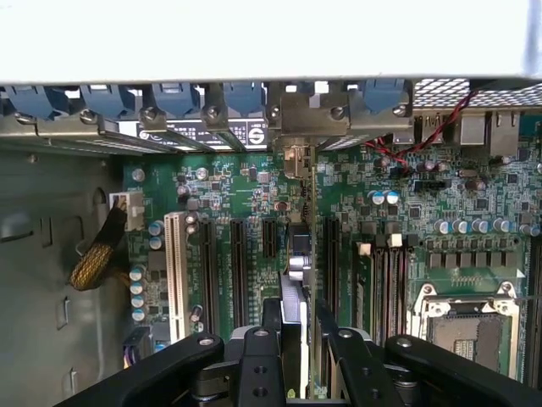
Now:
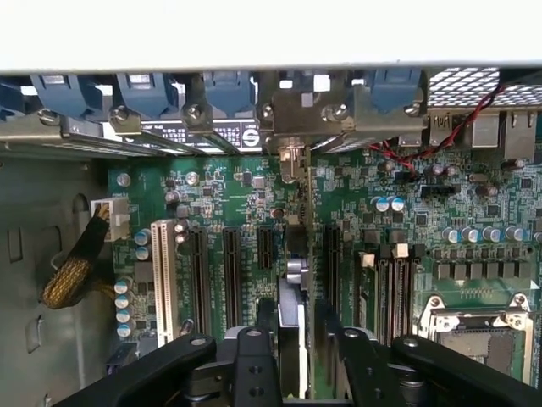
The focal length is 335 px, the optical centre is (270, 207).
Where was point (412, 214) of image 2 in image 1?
[406, 207]
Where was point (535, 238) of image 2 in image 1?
[521, 230]
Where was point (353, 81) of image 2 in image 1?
[348, 86]
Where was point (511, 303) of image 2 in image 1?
[499, 291]
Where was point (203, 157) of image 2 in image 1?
[212, 154]
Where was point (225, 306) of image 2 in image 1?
[232, 293]
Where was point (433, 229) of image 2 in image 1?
[425, 221]
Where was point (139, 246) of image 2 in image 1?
[152, 236]
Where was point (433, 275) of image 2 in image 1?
[425, 264]
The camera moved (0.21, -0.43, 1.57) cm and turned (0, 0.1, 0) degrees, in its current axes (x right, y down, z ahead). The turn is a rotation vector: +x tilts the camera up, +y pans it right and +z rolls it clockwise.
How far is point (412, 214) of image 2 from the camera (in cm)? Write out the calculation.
In image 1: (406, 207)
Lens distortion: small
With the camera's turn undone = (406, 207) rotated by (0, -0.1, 0) degrees = (405, 207)
Shift in x = 405 − 412 = -7 px, too small to triangulate
Depth by eye ≈ 20.7 cm
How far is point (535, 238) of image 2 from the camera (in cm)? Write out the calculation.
In image 1: (521, 230)
Lens distortion: small
With the camera's turn undone = (521, 230) rotated by (0, -0.1, 0) degrees = (520, 230)
Shift in x = 520 − 535 = -15 px
Pixels from centre = 520 − 270 = 250 px
Depth = (focal length × move right − pixels from centre × move ahead) / shift = (335 × 0.21 − 250 × 1.57) / (-15) = (70.35 − 392.5) / (-15) = -322.15 / (-15) = 21.5 cm
